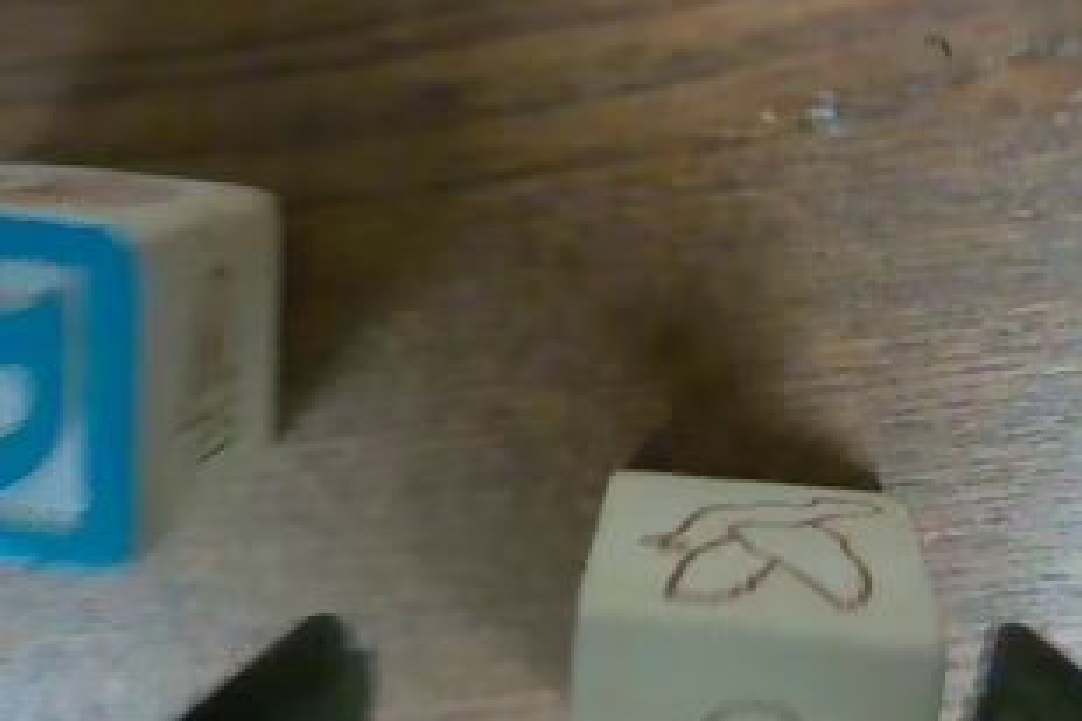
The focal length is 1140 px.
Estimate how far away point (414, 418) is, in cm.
12.2
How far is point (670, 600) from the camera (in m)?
0.089
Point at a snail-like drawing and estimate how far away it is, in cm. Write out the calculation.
Pixel: (747, 544)
Opposite edges: (645, 545), (855, 555)
Apparent size = √((855 - 645)² + (555 - 545)²) = 210 px
True size ≈ 1.8 cm
Depth = focal length × true size / apparent size = 1140 × 1.8 / 210 = 9.8 cm
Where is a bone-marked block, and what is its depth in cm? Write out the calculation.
Pixel: (761, 645)
Opposite edges: (572, 681), (939, 704)
Apparent size = √((939 - 572)² + (704 - 681)²) = 368 px
True size ≈ 2.8 cm
Depth = focal length × true size / apparent size = 1140 × 2.8 / 368 = 8.7 cm
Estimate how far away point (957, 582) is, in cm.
12.2
